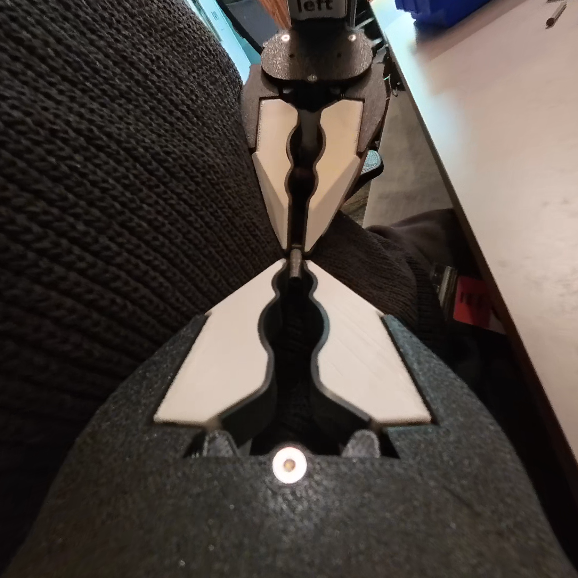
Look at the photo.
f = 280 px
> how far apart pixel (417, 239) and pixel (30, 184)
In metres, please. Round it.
0.34 metres.
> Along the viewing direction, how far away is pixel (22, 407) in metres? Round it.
0.08 metres.
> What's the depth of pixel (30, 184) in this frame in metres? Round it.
0.09 metres.
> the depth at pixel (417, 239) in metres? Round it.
0.33 metres.
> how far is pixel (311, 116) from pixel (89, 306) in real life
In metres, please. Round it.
0.18 metres.
